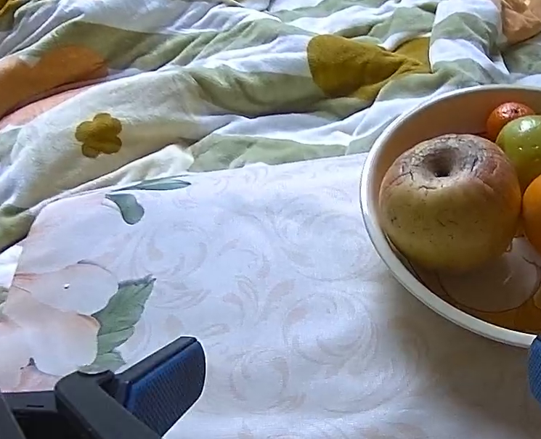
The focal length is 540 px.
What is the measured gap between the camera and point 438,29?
2.272 feet

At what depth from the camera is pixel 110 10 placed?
0.79 metres

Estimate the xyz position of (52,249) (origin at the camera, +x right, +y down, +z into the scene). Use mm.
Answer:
(-145, 20, 338)

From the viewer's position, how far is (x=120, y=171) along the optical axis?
0.66m

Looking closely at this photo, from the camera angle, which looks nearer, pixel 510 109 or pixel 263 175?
pixel 510 109

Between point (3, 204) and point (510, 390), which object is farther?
point (3, 204)

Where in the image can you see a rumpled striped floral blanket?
(221,62)

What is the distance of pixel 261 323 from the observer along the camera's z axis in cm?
27.6

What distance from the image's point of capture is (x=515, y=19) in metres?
0.74

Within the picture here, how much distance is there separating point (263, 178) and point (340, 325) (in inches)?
4.91

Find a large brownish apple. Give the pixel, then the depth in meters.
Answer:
(449, 201), 0.228 meters

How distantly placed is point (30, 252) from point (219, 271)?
0.449 ft

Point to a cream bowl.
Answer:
(402, 141)

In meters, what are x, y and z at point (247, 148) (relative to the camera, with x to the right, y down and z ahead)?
(-0.028, -0.085, 0.653)

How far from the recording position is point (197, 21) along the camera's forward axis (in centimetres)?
83.4

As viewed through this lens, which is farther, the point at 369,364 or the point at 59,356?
the point at 59,356

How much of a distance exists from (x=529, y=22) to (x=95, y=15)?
0.68m

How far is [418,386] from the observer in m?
0.24

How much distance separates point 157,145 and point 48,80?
25.5 cm

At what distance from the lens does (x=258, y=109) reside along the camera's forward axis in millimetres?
701
